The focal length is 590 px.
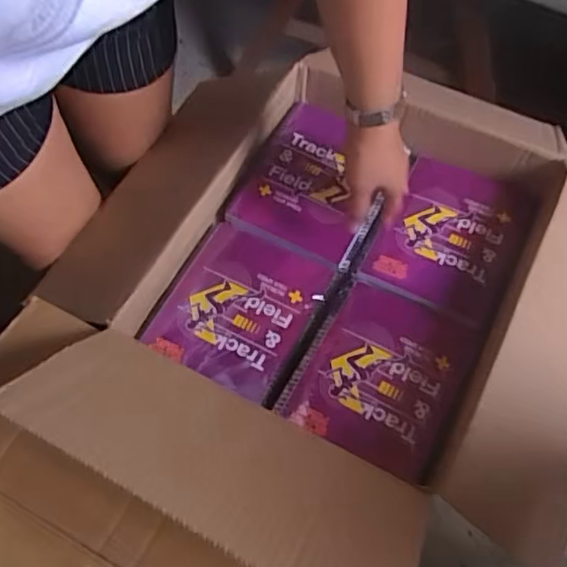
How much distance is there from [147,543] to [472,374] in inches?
14.18

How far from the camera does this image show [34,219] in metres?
0.640

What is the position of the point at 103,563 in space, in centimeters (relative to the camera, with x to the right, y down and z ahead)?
(-14.9, 23.1, 44.9)

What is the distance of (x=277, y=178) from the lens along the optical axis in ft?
2.420

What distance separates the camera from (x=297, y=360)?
0.629 metres

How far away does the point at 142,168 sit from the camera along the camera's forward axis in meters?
0.798

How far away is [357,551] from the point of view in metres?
0.406

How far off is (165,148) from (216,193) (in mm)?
178

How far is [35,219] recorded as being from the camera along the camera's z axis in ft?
2.106

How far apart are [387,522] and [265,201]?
1.331 ft

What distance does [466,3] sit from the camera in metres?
1.460

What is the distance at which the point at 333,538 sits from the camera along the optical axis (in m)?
0.410

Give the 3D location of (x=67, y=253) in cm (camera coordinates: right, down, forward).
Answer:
(-26.5, -3.0, 70.4)

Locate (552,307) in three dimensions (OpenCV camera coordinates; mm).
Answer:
(307, 35, 709)

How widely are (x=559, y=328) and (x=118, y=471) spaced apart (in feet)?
1.741

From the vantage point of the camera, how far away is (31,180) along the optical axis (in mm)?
635
